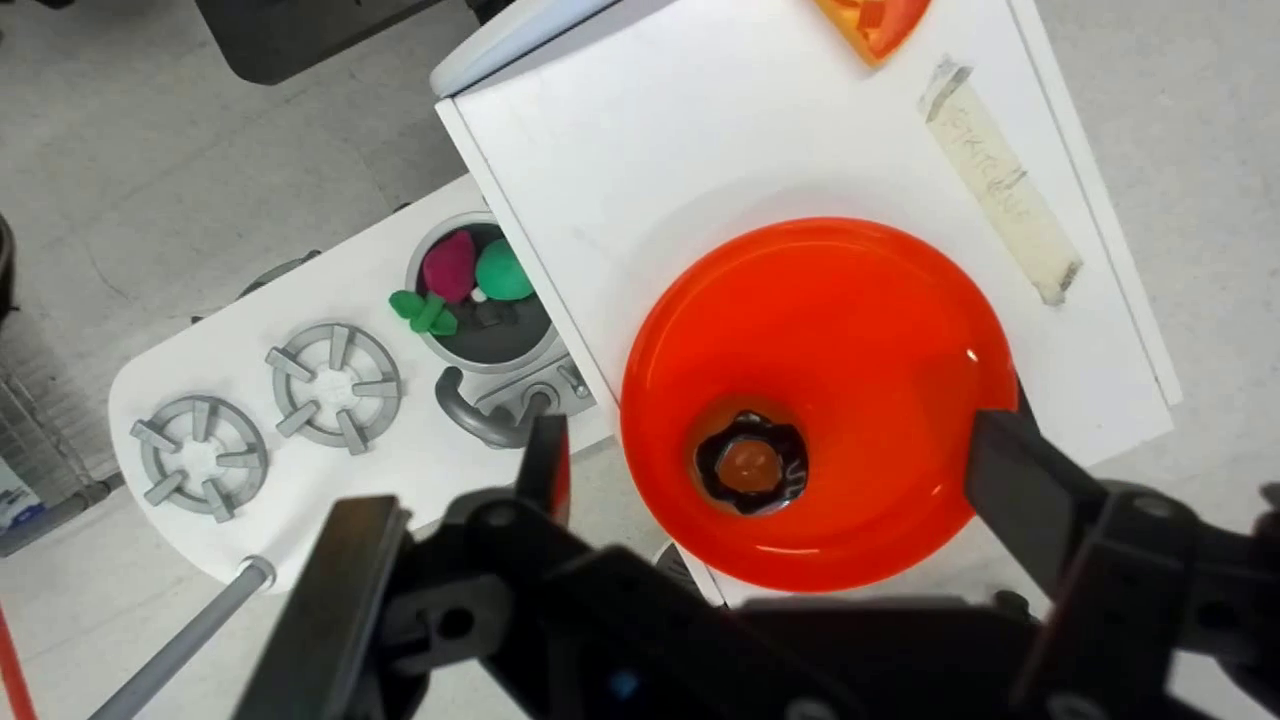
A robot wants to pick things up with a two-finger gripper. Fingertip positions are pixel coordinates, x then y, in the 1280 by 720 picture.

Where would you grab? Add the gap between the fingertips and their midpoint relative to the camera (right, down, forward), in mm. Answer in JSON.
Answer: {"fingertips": [[758, 522], [782, 379]], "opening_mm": 75, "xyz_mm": [65, 46, 363]}

